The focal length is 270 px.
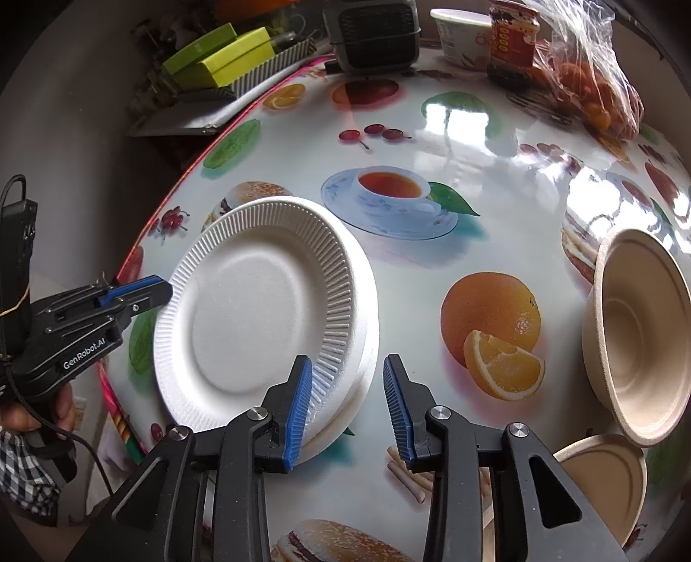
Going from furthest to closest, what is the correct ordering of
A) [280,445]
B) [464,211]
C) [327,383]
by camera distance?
[464,211] > [327,383] > [280,445]

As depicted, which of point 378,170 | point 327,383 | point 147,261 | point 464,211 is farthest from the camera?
point 147,261

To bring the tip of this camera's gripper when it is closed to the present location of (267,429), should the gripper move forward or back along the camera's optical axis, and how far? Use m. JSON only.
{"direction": "back", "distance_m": 0.058}

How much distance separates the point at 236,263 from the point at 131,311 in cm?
8.9

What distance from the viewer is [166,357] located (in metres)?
0.163

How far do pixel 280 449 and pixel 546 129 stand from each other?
34.4 centimetres

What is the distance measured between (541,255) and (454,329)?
0.280 ft

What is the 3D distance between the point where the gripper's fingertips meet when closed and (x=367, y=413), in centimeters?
3.5

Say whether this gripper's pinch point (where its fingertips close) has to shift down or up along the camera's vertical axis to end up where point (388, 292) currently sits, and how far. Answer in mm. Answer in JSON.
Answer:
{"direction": "up", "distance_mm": 37}

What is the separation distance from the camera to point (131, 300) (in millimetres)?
144

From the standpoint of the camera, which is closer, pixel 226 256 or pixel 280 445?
pixel 280 445

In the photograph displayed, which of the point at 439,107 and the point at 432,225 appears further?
the point at 439,107

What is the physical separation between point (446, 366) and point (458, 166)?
15.7 cm

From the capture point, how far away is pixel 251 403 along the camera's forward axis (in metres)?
0.141

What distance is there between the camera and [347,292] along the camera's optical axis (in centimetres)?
13.8

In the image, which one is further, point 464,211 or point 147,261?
point 147,261

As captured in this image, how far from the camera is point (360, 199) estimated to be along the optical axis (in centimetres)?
19.4

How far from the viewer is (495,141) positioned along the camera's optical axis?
0.188 metres

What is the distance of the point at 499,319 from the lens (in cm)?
14.0

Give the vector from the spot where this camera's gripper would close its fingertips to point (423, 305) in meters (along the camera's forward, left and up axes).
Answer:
(0.026, -0.046, 0.029)

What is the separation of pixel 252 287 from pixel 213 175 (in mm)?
183

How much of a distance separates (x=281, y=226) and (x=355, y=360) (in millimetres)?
103

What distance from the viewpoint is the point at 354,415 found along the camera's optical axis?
131 millimetres

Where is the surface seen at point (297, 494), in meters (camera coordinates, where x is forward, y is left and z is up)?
(0.129, 0.030, -0.124)

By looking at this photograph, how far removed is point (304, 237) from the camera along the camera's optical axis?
0.163 meters

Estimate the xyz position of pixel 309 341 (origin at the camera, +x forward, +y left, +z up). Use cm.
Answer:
(14.4, 1.9, -2.6)

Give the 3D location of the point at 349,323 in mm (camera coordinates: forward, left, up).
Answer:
(130, -2, -15)
